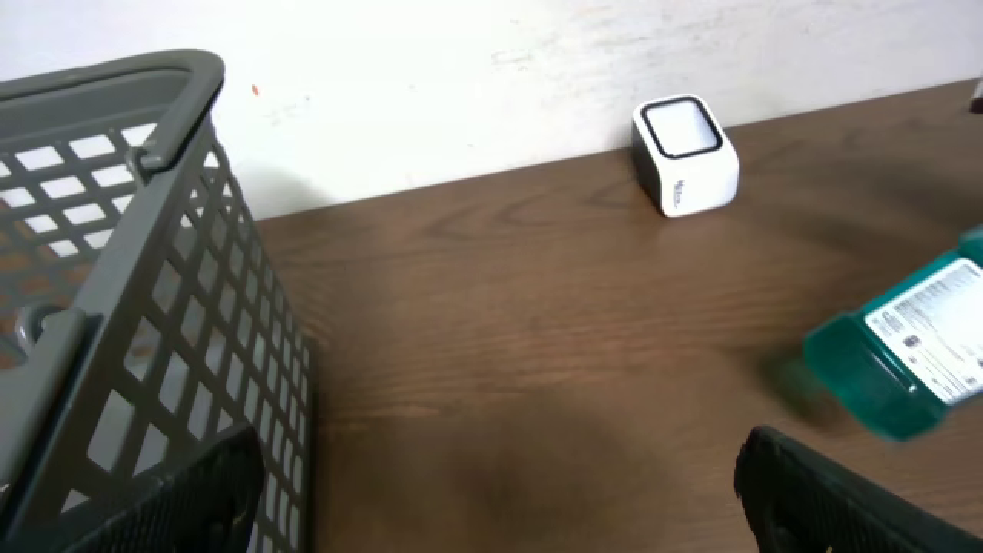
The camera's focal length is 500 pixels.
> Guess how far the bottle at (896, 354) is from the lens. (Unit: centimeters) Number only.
27.8
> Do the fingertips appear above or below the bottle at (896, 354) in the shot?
Below
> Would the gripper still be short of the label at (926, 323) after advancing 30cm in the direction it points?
No
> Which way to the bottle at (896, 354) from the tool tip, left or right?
right
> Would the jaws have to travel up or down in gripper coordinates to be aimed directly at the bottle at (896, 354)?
down
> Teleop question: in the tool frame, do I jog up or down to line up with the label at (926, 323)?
down
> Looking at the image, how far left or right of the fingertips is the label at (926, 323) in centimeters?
right 24.1
